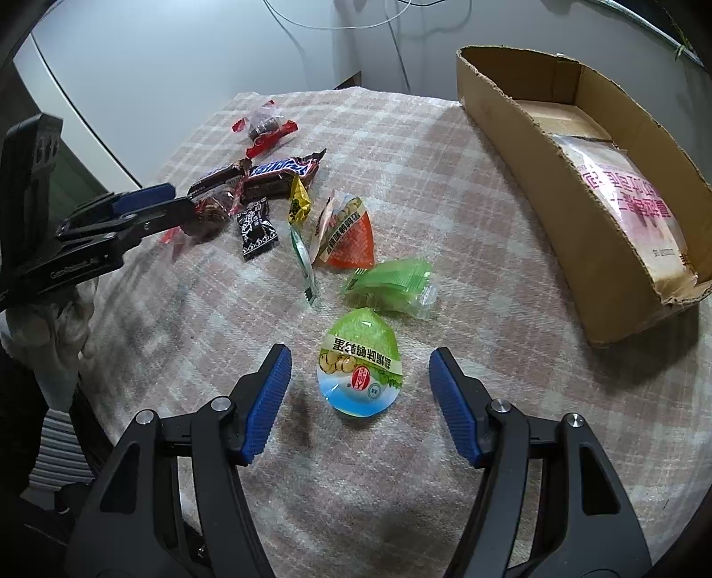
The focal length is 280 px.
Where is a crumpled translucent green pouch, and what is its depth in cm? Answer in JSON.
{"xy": [392, 285], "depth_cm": 12.6}
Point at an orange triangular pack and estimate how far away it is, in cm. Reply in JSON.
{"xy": [349, 238], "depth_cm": 14.5}
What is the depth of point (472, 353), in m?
0.120
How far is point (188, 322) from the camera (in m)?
0.162
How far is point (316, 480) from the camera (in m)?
0.104
